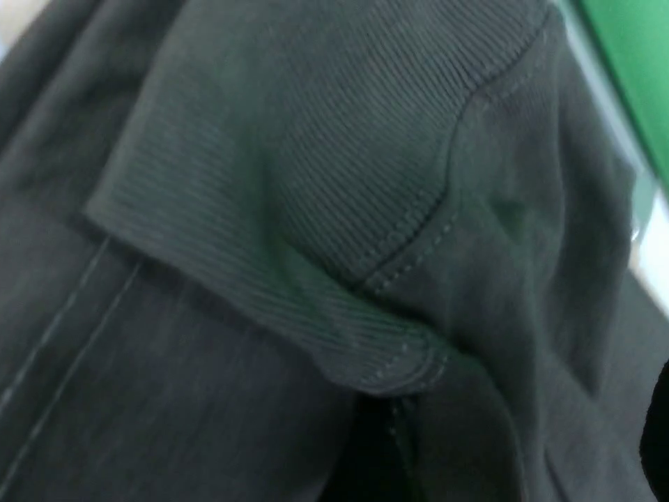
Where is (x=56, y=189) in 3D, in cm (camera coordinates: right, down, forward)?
(-3.4, -0.7, 7.5)

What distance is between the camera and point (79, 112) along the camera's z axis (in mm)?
76

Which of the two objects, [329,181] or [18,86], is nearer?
[18,86]

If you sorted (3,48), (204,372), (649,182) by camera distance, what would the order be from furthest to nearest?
(649,182) → (204,372) → (3,48)

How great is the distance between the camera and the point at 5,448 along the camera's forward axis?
0.237 ft

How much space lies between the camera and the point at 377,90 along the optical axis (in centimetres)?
10.6

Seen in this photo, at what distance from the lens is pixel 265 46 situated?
0.311ft

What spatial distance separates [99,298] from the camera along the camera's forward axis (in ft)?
0.261

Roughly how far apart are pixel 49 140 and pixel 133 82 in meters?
0.014

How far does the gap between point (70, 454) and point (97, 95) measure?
4.6 cm

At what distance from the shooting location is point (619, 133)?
184 millimetres

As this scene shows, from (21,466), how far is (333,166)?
6.0 cm

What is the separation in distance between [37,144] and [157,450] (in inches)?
1.73

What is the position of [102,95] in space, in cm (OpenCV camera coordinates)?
(-2.9, -2.0, 7.9)

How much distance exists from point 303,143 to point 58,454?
0.056 m

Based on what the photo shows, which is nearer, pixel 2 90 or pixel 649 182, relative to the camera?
pixel 2 90

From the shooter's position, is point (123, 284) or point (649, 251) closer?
point (123, 284)

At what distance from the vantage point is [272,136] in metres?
0.096

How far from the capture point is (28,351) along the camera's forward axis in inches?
2.89

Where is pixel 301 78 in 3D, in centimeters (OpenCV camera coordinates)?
(-0.5, -2.7, 9.8)

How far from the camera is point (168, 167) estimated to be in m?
0.082

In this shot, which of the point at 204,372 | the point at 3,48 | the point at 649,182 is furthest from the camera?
the point at 649,182
